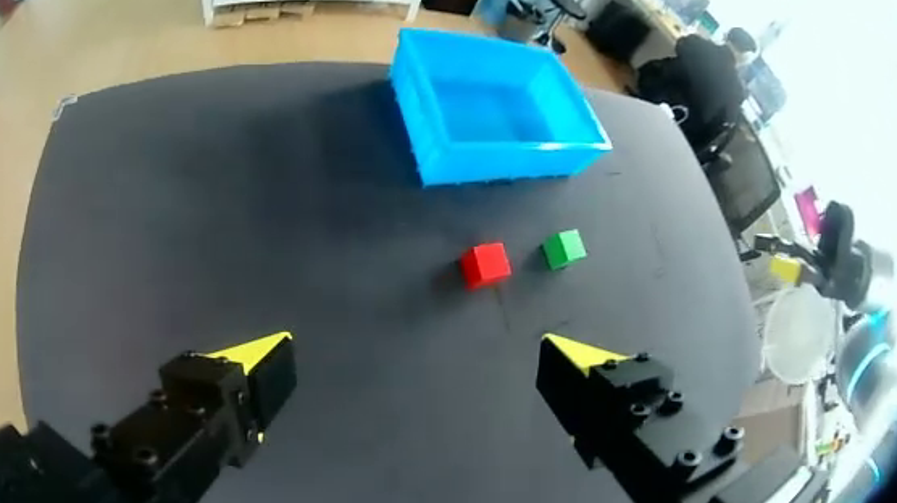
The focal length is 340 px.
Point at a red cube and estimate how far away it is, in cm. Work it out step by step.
Pixel: (489, 265)
Edge pixels: (460, 273), (507, 257)
Span in pixels = √((507 − 460)² + (273 − 257)²) = 50 px
True span ≈ 4.5 cm
Distance from the camera = focal length × true span ÷ span in pixels = 340 × 4.5 ÷ 50 = 30.6 cm
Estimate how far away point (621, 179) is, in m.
0.441
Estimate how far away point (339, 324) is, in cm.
24.9
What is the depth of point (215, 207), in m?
0.259
